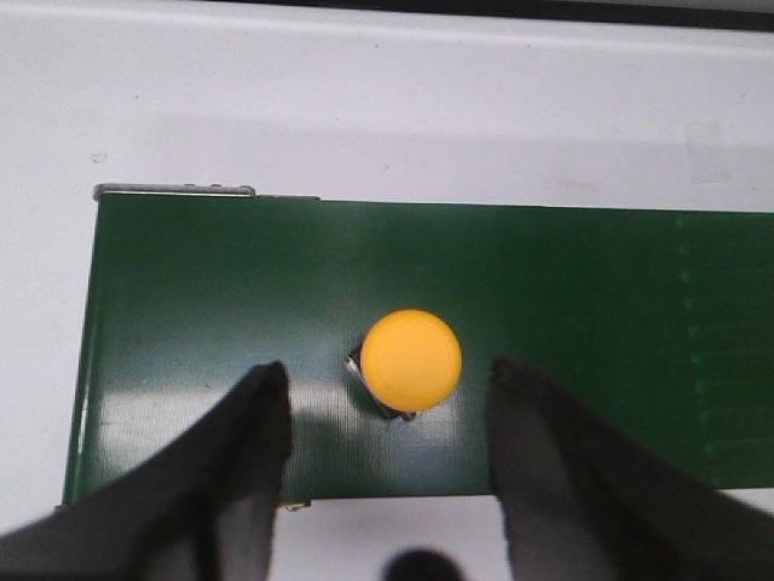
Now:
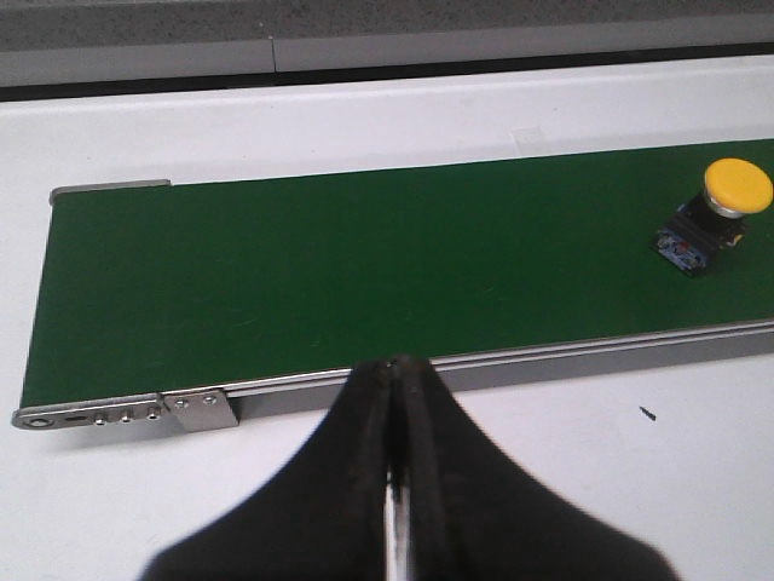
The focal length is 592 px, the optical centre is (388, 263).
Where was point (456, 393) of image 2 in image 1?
hidden
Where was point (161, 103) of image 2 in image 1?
[232, 21]
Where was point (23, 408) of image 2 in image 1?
[66, 507]
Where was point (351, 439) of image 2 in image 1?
on the gripper
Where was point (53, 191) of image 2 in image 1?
[99, 187]
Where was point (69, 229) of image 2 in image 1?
[120, 249]
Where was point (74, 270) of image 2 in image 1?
[127, 313]
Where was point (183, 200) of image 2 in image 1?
[268, 222]
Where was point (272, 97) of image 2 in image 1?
[378, 29]
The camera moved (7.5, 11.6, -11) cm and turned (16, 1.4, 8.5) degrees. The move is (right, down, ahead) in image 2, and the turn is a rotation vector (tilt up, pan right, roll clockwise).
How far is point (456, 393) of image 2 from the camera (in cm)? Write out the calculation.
Match in image 1: hidden, so can't triangulate
Estimated depth: about 41.9 cm
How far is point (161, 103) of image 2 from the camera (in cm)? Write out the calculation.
Match in image 1: (232, 21)
Lens distortion: small
Without the rotation = (232, 21) rotated by (-16, -1.4, -8.5) degrees = (207, 221)
Parallax in y = 221 - 103 = 118 px
Pixels from centre = 221 - 263 = -42 px
Depth = (focal length * move down - pixels from centre * move ahead) / parallax = (592 * 11.6 - (-42) * (-11)) / 118 = (6867.2 - 462) / 118 = 6405.2 / 118 = 54.3 cm
